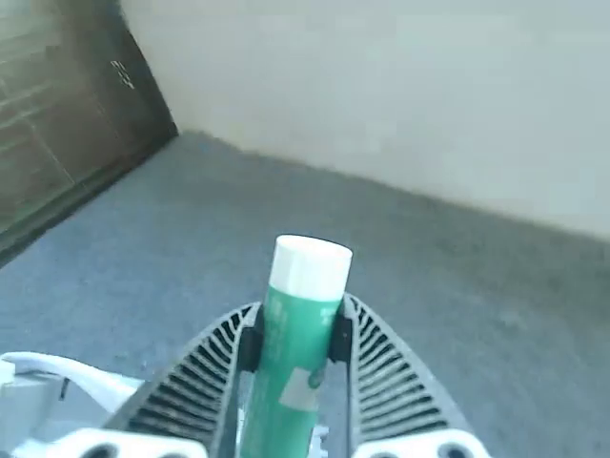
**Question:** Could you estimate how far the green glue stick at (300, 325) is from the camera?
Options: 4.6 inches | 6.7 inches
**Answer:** 4.6 inches

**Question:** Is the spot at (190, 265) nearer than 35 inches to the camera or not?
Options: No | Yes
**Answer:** Yes

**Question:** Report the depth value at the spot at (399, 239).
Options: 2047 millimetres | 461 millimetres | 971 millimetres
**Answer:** 461 millimetres

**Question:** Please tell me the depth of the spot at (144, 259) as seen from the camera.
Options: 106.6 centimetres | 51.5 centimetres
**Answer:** 51.5 centimetres

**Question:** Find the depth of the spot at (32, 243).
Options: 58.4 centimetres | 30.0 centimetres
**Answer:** 58.4 centimetres

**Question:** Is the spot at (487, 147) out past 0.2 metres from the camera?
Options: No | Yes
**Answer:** Yes

